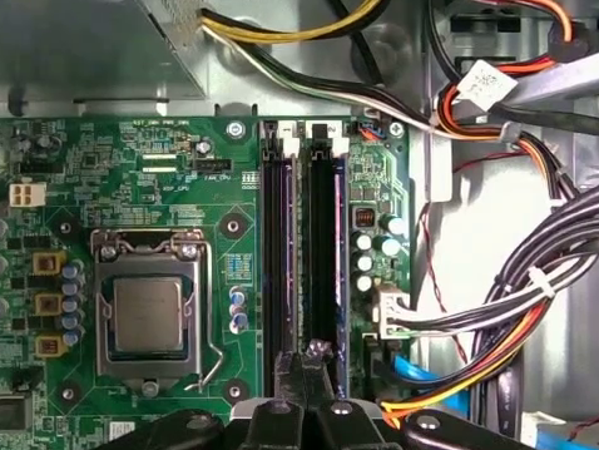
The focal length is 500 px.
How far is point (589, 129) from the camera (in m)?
0.164
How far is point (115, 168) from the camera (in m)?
0.224
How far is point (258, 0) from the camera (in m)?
0.236
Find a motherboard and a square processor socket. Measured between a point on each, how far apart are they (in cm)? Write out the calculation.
Motherboard: pixel (105, 273), depth ≈ 21.8 cm
Square processor socket: pixel (148, 303), depth ≈ 21.8 cm
Difference in the image plane ≈ 2.3 cm
Depth difference = 21.8 - 21.8 = 0.0 cm
Distance = √(difference in the image plane² + depth difference²) = √(2.3² + 0.0²) = 2.3 cm
